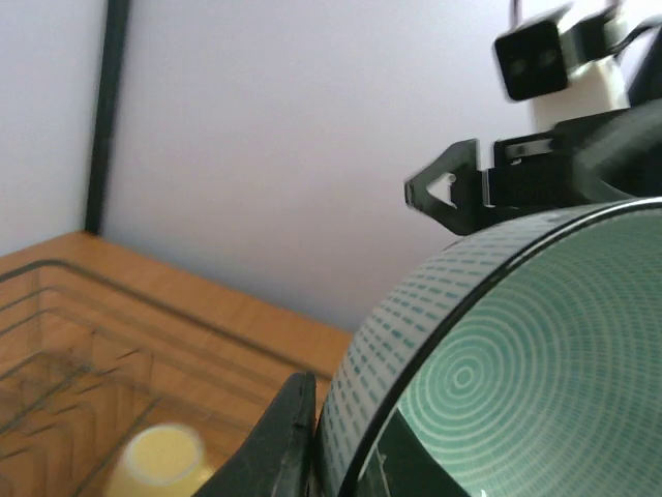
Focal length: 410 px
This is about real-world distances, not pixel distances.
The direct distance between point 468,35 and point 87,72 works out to 66.2 cm.
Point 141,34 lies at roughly 73.1 cm from the camera.
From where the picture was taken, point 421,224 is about 74.7 cm away.
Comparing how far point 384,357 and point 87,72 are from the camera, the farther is point 87,72.
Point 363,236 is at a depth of 77.6 cm.
